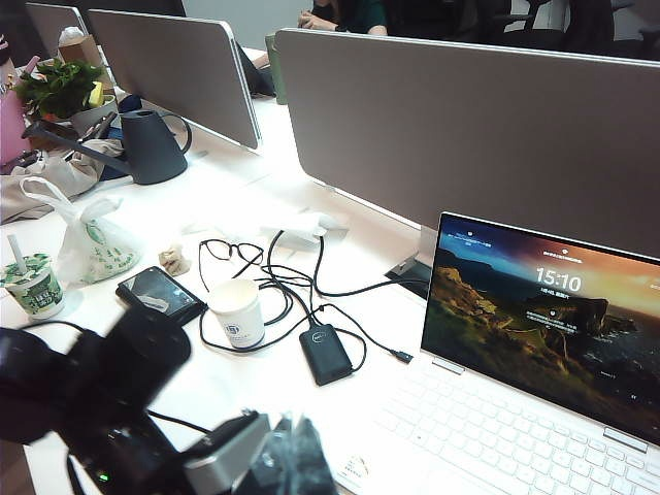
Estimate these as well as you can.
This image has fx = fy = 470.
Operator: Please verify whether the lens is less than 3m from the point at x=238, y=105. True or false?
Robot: True.
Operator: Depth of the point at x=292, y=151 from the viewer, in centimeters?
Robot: 131.1
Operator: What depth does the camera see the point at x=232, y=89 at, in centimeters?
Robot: 125.3
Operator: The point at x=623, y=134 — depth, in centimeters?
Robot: 52.3
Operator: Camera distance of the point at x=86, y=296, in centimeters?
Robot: 87.7
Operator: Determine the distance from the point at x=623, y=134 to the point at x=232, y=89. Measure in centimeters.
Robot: 98.6
